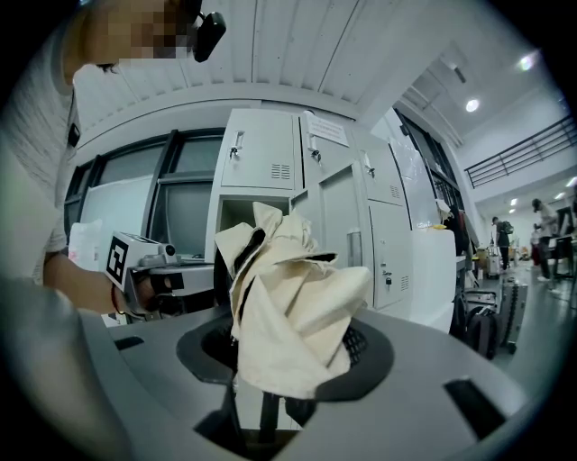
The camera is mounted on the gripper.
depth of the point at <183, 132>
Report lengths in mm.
around 1112 millimeters

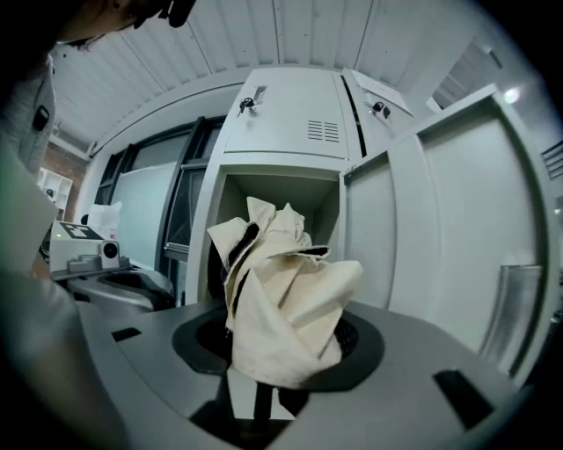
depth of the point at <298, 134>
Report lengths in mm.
around 235 millimeters

